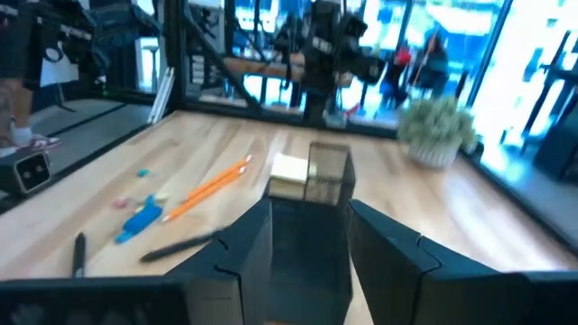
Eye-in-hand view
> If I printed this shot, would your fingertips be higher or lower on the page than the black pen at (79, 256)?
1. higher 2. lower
1.
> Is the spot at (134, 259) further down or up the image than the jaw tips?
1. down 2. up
1.
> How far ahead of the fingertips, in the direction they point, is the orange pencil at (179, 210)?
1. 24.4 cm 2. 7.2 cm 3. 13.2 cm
1.
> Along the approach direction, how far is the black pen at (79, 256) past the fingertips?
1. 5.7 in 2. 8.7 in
1.
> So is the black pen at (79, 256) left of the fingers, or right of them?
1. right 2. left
2.
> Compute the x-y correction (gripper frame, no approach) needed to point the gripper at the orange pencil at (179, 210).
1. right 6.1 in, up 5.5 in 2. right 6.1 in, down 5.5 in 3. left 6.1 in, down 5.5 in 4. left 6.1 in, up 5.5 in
3.
